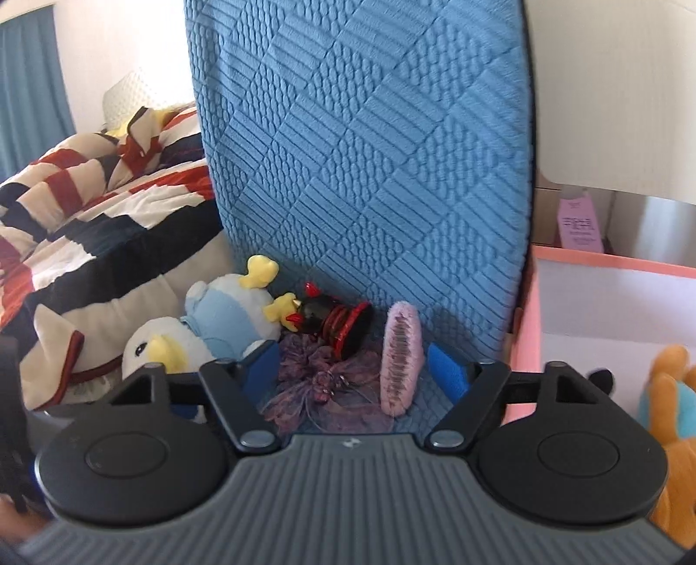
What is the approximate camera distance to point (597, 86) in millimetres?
204

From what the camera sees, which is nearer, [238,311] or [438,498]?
[438,498]

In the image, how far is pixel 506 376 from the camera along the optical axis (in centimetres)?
8.1

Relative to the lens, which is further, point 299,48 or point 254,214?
point 254,214

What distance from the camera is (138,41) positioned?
1118mm

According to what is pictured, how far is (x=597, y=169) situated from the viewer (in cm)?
24.6

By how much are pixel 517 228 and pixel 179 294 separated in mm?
394

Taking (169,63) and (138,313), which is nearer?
(138,313)

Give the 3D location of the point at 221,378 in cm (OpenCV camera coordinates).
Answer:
(-3.7, 3.1, 7.9)

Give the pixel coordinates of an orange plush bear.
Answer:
(672, 391)

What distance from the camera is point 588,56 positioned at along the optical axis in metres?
0.19

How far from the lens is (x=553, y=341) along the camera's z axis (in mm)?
320

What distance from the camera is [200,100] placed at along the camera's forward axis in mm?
309

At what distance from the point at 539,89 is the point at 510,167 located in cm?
11.0

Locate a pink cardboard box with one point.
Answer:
(529, 330)

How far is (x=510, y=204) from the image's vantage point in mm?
227

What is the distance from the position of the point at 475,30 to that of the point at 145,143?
0.98 metres

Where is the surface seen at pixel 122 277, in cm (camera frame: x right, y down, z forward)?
(-28.8, 1.3, 32.1)

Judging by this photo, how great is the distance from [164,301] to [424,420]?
336mm
